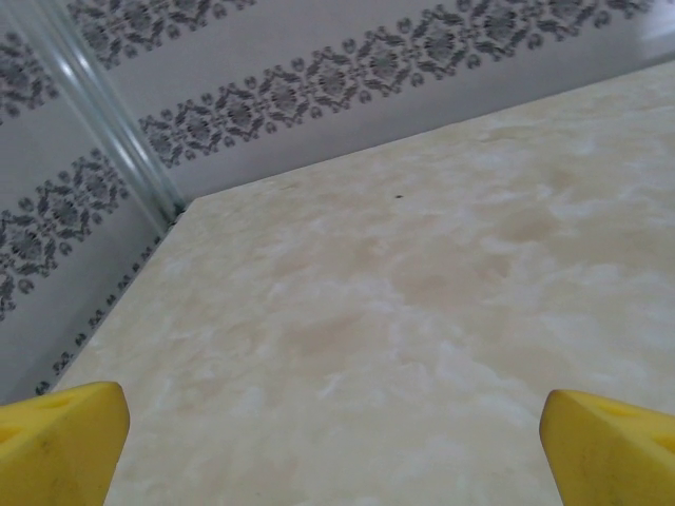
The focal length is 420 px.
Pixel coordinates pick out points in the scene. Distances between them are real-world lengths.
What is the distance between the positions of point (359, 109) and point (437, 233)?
0.242m

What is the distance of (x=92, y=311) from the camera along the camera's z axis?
0.446 meters

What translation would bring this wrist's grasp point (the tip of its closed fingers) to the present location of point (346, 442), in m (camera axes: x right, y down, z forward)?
(0.007, 0.052, 0.097)

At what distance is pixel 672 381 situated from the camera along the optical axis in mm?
162

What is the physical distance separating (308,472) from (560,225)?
0.203m

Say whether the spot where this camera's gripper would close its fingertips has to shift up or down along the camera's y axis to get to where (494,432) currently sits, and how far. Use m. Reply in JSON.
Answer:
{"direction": "down", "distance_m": 0.039}

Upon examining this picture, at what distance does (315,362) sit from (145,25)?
16.79 inches

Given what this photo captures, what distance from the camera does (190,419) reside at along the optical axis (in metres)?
0.237

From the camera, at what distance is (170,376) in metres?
0.272

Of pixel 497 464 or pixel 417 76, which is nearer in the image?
pixel 497 464

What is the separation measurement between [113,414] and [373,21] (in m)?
0.440

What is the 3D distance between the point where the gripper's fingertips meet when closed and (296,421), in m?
0.128

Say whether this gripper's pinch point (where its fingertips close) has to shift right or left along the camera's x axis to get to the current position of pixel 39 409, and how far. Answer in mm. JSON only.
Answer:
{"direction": "left", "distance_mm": 55}

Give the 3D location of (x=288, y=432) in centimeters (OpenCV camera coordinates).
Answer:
(-2.1, 8.8, 20.6)

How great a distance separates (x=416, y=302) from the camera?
247 mm

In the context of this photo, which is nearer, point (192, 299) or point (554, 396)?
point (554, 396)

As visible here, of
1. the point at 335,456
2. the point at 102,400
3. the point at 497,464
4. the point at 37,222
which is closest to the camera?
the point at 102,400

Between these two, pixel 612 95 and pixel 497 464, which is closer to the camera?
pixel 497 464

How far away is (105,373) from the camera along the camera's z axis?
0.300m

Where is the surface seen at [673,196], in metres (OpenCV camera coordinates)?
(0.199, -0.035, 0.239)

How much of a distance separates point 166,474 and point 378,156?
33.7cm

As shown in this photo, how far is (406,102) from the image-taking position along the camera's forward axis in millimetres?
463

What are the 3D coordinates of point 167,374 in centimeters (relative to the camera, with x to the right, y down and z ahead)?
(-10.9, 7.9, 27.6)

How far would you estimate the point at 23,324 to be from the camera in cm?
37.6

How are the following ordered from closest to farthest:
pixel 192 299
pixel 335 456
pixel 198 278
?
1. pixel 335 456
2. pixel 192 299
3. pixel 198 278

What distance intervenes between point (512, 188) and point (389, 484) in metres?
0.225

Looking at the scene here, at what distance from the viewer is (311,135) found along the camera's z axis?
0.501 metres
